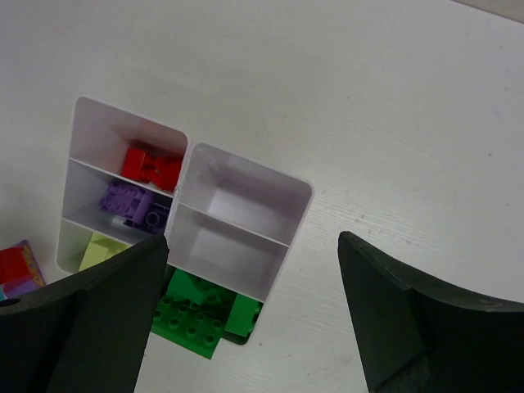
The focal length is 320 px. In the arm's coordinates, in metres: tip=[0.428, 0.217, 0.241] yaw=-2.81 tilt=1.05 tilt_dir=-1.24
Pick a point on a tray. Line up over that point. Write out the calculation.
Tray: pixel (237, 201)
Where the gripper would land: (259, 250)
Offset right in the image ≈ -0.023 m
Offset up in the image ≈ 0.055 m
Image right, in the arm's axes = (cos(yaw), sin(yaw)) = (cos(-2.81), sin(-2.81)) = (-0.946, -0.326)
Image up, in the arm's axes = (-sin(yaw), cos(yaw)) = (0.326, -0.946)
Move = offset right × image right + offset up × image up = -0.023 × (-0.946, -0.326) + 0.055 × (0.326, -0.946) = (0.040, -0.045) m
Goal = tip + move = (0.428, 0.217) + (0.040, -0.045) = (0.468, 0.172) m
Length of the move = √(0.040² + (-0.045)²) = 0.060 m
Lined up before the move (within 0.02 m)? 0.060 ≥ 0.02, so no
